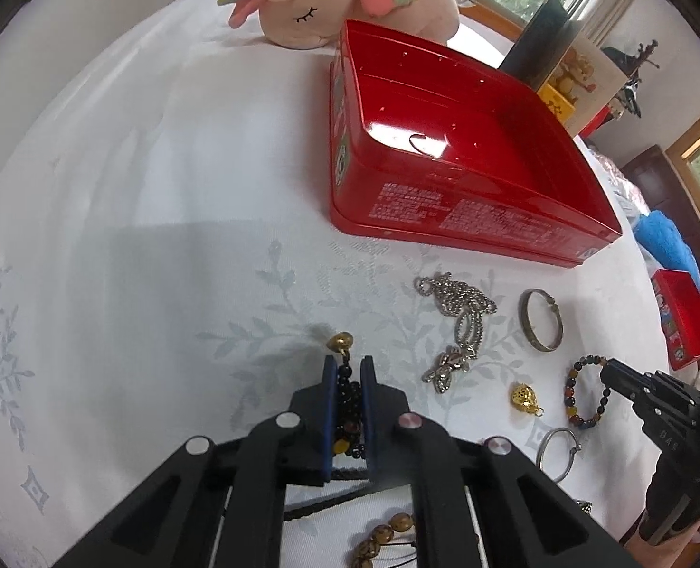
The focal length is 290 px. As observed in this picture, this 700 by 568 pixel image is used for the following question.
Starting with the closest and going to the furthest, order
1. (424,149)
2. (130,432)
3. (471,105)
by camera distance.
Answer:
(130,432) → (424,149) → (471,105)

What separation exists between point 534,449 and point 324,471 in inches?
6.77

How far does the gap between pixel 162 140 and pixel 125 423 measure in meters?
0.194

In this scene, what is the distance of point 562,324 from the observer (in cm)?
19.4

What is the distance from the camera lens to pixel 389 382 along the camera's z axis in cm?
14.3

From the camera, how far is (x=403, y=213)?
0.508 feet

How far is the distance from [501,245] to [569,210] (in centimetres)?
5.8

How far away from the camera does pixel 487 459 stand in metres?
0.056

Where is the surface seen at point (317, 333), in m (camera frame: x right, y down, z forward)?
(-0.016, 0.025, 0.145)

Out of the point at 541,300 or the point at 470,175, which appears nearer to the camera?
the point at 470,175

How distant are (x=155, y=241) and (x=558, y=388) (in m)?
0.292

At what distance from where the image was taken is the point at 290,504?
0.351ft

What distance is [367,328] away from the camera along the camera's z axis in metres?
0.152

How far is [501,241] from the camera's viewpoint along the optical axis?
18.3 cm

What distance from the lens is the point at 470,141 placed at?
0.858 ft

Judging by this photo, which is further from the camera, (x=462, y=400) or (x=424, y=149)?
(x=424, y=149)

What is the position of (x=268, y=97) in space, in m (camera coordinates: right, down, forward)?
(-0.071, -0.164, 0.212)
